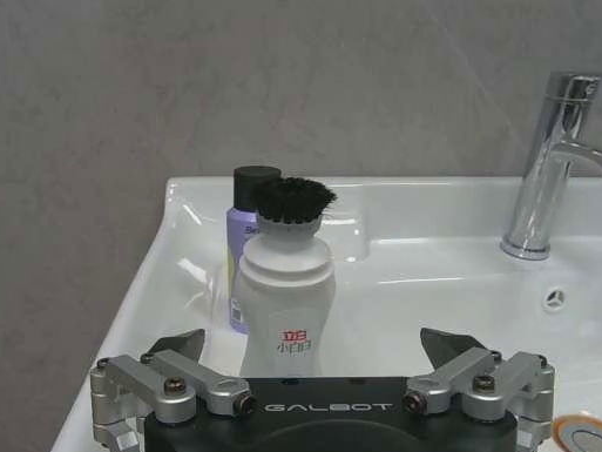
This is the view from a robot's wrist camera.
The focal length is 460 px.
- Can you tell how far the spot at (142, 71) is from the camera?
- 47.3 centimeters
- From the camera's point of view, is the spot at (9, 143) or the purple bottle at (239, 227) farther away?
- the spot at (9, 143)
- How much distance separates the camera from the spot at (66, 295)?
- 54.7 centimeters
- Which is farther away in this picture, the spot at (297, 223) or the washbasin at (405, 274)?
- the washbasin at (405, 274)
- Camera-to-white brush-capped bottle at (285, 297) range?
- 18.5 centimeters
